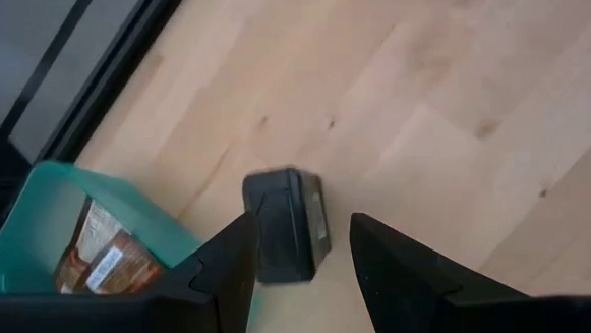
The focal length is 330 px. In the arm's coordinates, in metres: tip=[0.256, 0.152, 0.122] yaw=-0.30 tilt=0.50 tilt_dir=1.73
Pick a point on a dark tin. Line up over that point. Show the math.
Dark tin: pixel (288, 225)
Spot straight below the gripper: (325, 221)
Error right in the image ≈ -0.014 m
Error up in the image ≈ 0.000 m
Image right, in the arm's axes = (cos(yaw), sin(yaw)) = (cos(-0.30), sin(-0.30)) = (0.955, -0.296)
Image up, in the arm's axes = (-sin(yaw), cos(yaw)) = (0.296, 0.955)
Move = error right · image right + error up · image up = -0.014 · (0.955, -0.296) + 0.000 · (0.296, 0.955) = (-0.013, 0.004) m
Goal = tip + move = (0.256, 0.152) + (-0.013, 0.004) = (0.243, 0.156) m
Length of the move = √((-0.013)² + 0.004²) = 0.014 m
Lined up to begin with (within 0.02 m)? 0.014 < 0.02, so yes
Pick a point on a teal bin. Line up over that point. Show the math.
Teal bin: pixel (26, 223)
Spot straight below the gripper: (325, 221)
Error right in the image ≈ -0.213 m
Error up in the image ≈ -0.004 m
Image right, in the arm's axes = (cos(yaw), sin(yaw)) = (cos(-0.30), sin(-0.30)) = (0.955, -0.296)
Image up, in the arm's axes = (-sin(yaw), cos(yaw)) = (0.296, 0.955)
Move = error right · image right + error up · image up = -0.213 · (0.955, -0.296) + (-0.004) · (0.296, 0.955) = (-0.205, 0.059) m
Goal = tip + move = (0.256, 0.152) + (-0.205, 0.059) = (0.051, 0.211) m
Length of the move = √((-0.205)² + 0.059²) = 0.213 m
Lined up to begin with (within 0.02 m)? 0.213 ≥ 0.02, so no
